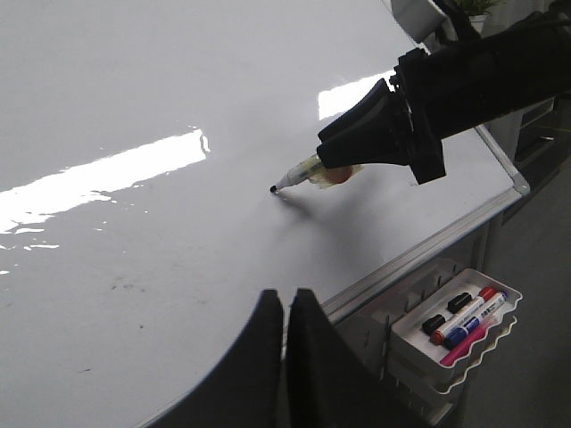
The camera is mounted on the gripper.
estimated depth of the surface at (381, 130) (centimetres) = 33.0
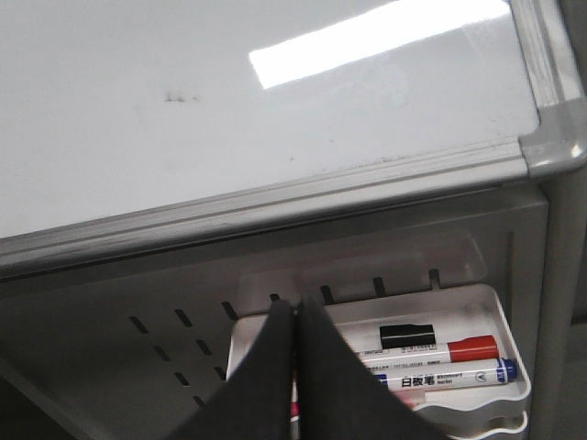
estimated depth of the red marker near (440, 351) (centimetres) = 31.2
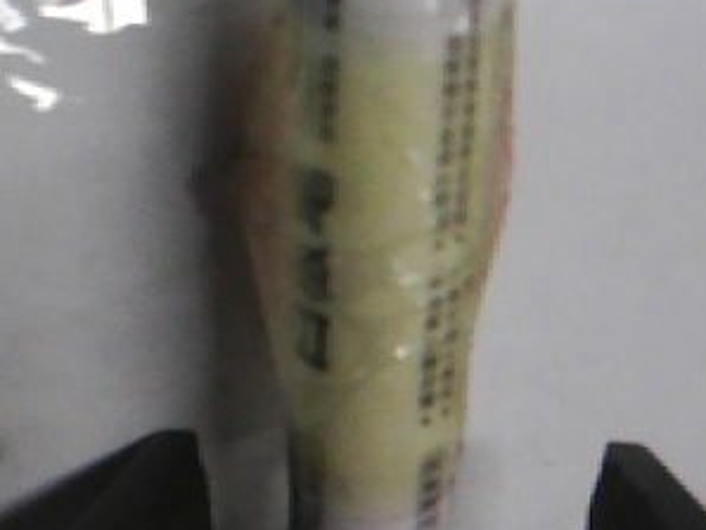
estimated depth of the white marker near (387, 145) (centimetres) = 9.3
